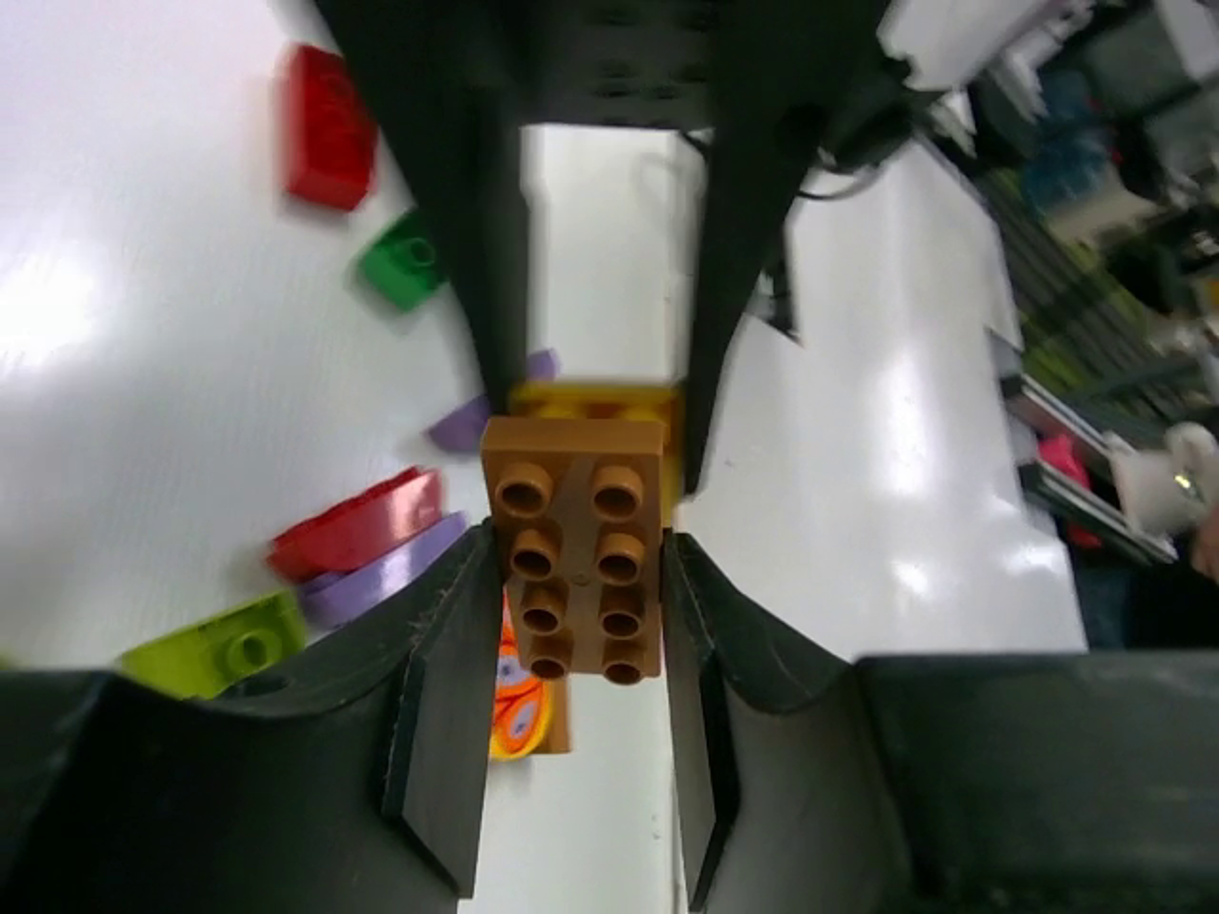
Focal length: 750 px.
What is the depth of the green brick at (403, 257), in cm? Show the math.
Real size ~ 3.1 cm
Endpoints: (381, 235), (435, 289)
Apparent size = sqrt((435 - 381)**2 + (289 - 235)**2) = 76 px
Depth = focal length * real size / apparent size = 750 * 3.1 / 76 = 30.6 cm
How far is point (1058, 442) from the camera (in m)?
0.850
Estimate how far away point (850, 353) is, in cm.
60.5
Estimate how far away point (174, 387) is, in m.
0.262
